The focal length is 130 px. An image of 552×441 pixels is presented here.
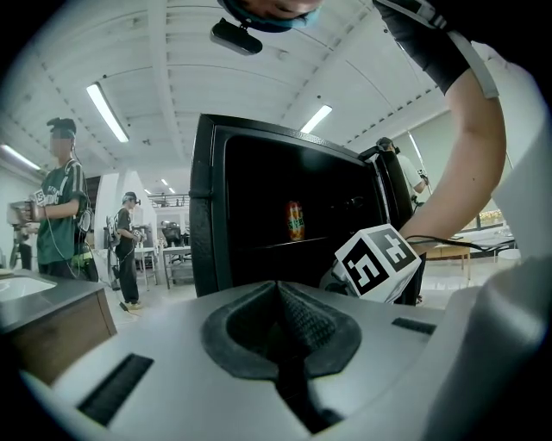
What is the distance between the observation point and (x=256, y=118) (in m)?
2.270

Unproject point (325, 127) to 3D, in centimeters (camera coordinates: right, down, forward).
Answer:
(113.1, -215.1, 257.0)

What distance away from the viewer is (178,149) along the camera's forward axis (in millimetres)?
2688

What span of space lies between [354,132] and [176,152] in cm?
467.0

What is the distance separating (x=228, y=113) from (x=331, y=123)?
2217 mm

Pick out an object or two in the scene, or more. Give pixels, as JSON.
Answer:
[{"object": "dark fridge", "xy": [208, 215]}]

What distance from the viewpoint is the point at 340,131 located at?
2.644 metres

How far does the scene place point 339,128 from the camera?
8.393ft

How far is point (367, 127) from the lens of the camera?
2363mm

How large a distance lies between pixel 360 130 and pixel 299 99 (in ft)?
5.801

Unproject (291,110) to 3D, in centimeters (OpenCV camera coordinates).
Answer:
(29.0, -214.7, 210.7)

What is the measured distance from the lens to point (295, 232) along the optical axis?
1.217 ft

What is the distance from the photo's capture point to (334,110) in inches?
80.53

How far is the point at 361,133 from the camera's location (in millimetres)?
2602
